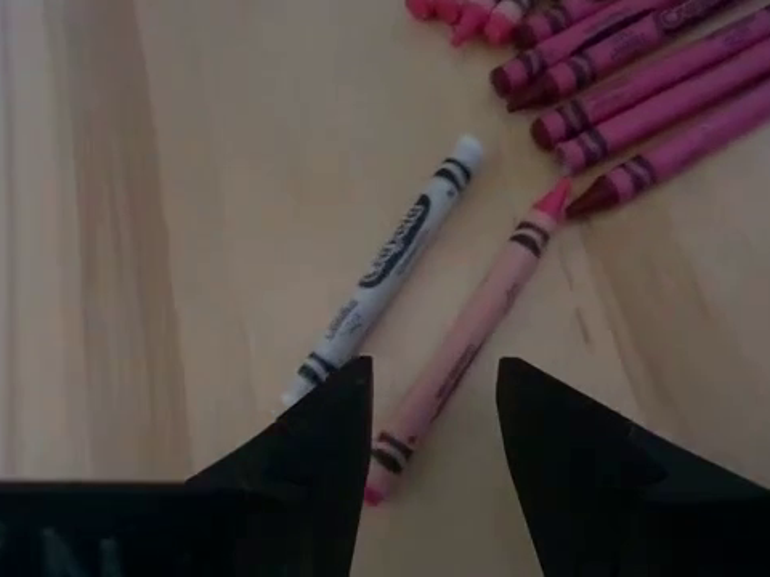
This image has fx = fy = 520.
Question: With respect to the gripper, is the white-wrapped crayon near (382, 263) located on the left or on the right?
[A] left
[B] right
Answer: [A] left

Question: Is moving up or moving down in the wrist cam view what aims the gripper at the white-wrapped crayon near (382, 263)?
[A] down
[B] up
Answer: [B] up

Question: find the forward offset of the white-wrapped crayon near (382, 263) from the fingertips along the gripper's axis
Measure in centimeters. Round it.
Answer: 3cm

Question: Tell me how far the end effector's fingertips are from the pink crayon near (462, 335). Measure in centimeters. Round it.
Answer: 2cm

